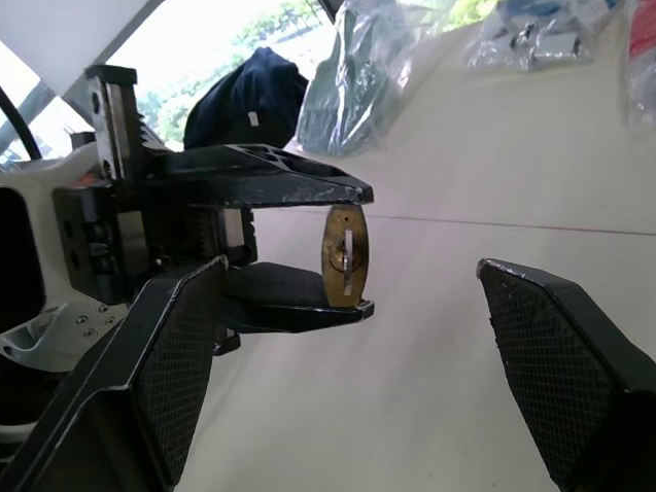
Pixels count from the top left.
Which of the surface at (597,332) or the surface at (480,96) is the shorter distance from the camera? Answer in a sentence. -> The surface at (597,332) sits closer.
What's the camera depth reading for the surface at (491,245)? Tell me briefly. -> 0.293 m or so.
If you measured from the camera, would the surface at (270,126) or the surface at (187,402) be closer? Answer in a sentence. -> The nearer one is the surface at (187,402).
